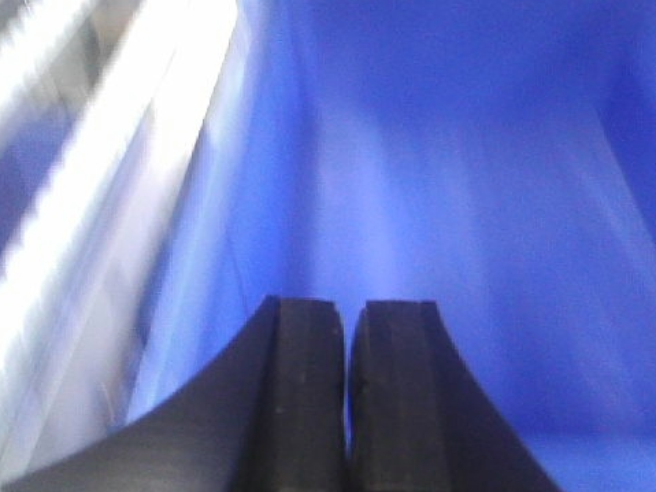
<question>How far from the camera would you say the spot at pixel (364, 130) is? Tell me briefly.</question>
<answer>Estimated at 685 millimetres.</answer>
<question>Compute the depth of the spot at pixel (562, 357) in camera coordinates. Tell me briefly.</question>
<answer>Depth: 490 millimetres.</answer>
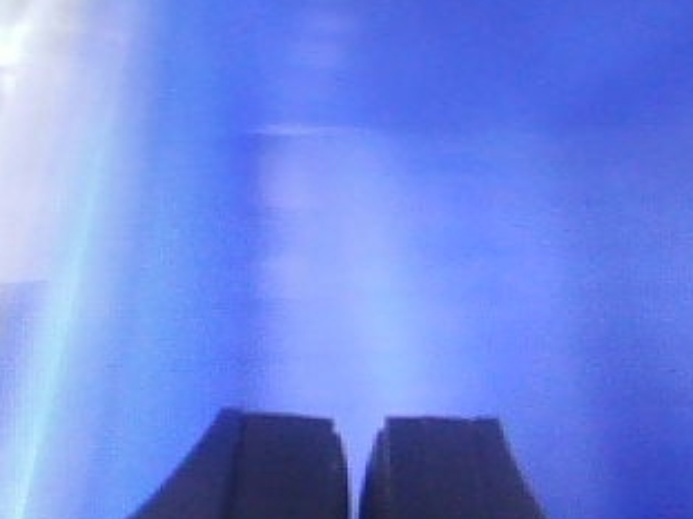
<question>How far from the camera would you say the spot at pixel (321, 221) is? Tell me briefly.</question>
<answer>Estimated at 549 millimetres.</answer>
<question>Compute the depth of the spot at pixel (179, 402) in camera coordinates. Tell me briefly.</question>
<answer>Depth: 414 millimetres.</answer>
